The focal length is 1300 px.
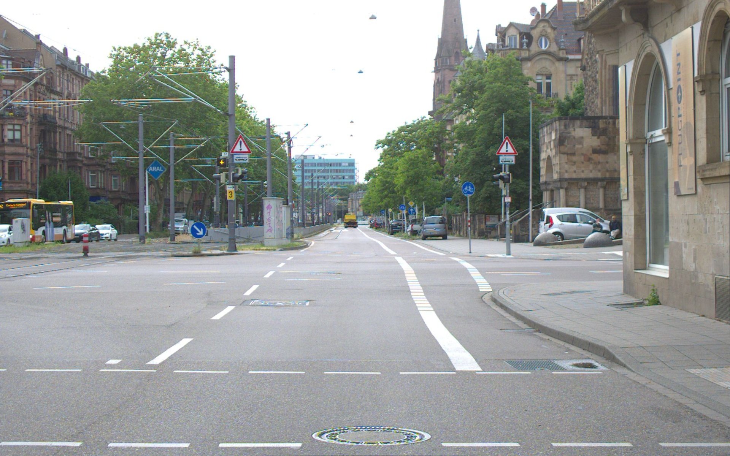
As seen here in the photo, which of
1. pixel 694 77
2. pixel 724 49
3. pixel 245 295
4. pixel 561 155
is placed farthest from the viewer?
pixel 561 155

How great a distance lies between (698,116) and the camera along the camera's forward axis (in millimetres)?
17477

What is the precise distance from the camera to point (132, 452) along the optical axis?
26.5 feet

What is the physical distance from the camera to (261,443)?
8.42m

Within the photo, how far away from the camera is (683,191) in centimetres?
1849

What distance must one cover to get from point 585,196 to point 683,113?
54.3 m

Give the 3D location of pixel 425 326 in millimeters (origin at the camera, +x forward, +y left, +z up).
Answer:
(18405, -893, -1456)

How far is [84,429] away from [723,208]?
10.1 metres

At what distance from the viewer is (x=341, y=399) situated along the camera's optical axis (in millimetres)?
10418

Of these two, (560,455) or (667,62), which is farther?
(667,62)

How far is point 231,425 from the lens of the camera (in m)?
9.08

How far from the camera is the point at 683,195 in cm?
1853

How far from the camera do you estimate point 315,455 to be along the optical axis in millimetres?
7972

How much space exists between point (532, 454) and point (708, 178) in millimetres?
9815

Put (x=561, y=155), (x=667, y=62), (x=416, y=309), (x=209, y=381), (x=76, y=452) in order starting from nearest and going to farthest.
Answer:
(x=76, y=452), (x=209, y=381), (x=667, y=62), (x=416, y=309), (x=561, y=155)

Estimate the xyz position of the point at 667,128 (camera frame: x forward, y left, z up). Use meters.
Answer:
(20.90, -4.89, 1.52)

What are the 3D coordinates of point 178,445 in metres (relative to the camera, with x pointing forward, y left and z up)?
(8.33, 1.18, -1.41)

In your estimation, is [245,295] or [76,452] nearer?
[76,452]

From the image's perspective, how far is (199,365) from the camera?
12969mm

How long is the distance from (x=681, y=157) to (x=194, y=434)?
11.5 metres

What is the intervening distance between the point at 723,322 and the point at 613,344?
2.83 metres

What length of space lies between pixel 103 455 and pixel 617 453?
317 cm

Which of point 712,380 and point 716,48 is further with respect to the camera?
point 716,48
